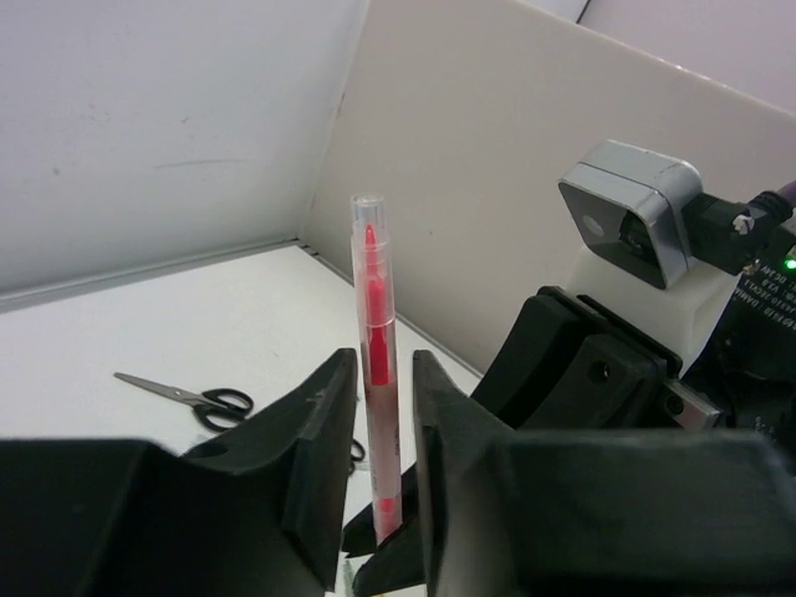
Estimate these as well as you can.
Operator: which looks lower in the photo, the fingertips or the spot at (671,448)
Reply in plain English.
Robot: The spot at (671,448) is lower in the photo.
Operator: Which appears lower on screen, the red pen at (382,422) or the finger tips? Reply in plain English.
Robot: The red pen at (382,422) is lower in the image.
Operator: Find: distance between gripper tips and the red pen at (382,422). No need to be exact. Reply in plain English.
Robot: The fingertips are 0.02 m from the red pen at (382,422).
